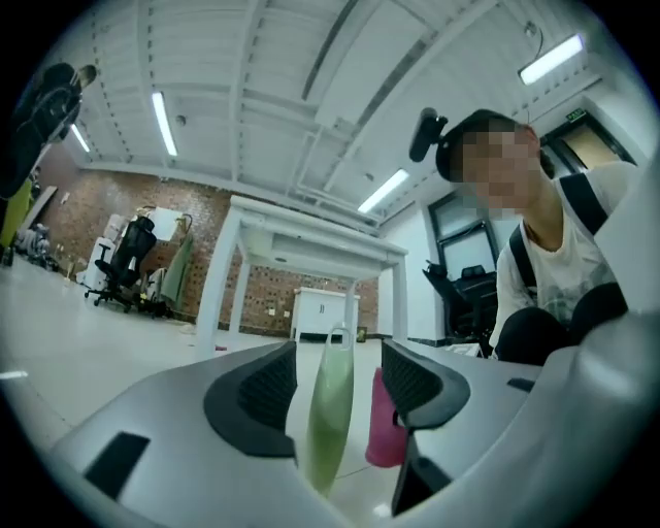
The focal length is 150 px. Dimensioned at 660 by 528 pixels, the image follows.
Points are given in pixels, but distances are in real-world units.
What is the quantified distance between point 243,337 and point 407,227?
346.6cm

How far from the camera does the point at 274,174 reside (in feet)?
9.05

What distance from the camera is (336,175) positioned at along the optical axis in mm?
2548

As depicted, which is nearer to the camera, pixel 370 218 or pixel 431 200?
pixel 431 200

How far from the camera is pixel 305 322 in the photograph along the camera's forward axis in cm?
217.6

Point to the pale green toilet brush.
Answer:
(330,413)

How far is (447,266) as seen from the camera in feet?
7.90

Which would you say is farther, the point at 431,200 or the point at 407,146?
the point at 431,200

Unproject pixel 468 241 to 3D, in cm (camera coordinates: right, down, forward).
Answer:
(216.9, -37.5, 210.4)

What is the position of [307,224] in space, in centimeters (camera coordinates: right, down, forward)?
(-10.7, -15.1, 56.7)

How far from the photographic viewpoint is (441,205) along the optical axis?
269.0 centimetres

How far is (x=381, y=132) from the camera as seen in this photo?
1.88 m

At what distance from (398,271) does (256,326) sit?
2.35 meters

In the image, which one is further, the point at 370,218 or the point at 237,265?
the point at 370,218

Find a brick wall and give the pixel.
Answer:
[94, 201]

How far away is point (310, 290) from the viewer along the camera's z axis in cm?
229.9

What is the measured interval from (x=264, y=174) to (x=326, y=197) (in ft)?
4.47

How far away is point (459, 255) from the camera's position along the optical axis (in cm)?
222.9

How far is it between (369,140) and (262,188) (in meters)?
2.42
